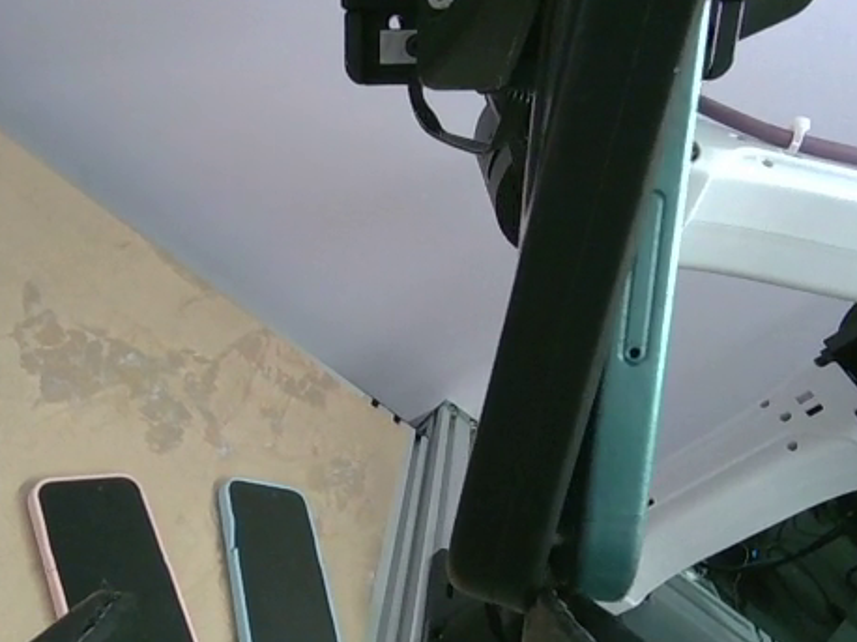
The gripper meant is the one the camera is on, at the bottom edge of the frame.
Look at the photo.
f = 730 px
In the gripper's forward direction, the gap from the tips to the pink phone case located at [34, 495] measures 29.2 centimetres.
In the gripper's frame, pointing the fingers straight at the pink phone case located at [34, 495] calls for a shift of 17.8 centimetres to the left and 18.6 centimetres down.
